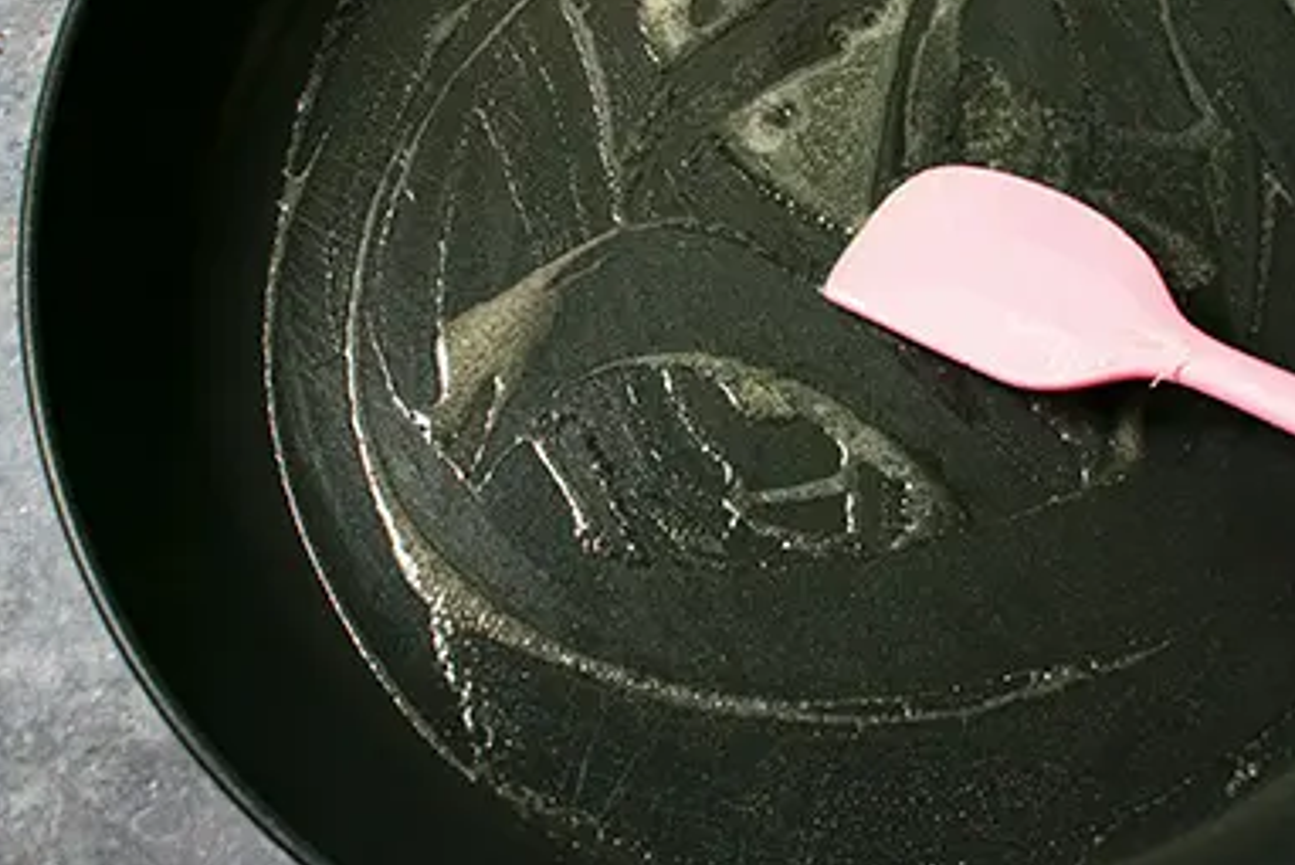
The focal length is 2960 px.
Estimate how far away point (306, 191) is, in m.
0.576
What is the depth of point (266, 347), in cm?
56.5
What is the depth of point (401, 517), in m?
0.550
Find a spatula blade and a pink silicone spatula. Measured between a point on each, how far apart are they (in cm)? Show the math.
Spatula blade: pixel (1011, 283), depth ≈ 54.1 cm
Pink silicone spatula: pixel (1120, 320), depth ≈ 53.5 cm
Gap across the image ≈ 2.1 cm
Depth gap = 54.1 - 53.5 = 0.6 cm
Total distance = √(gap across the image² + depth gap²) = √(2.1² + 0.6²) = 2.2 cm
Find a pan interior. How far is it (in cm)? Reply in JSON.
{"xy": [645, 191], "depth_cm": 57.1}
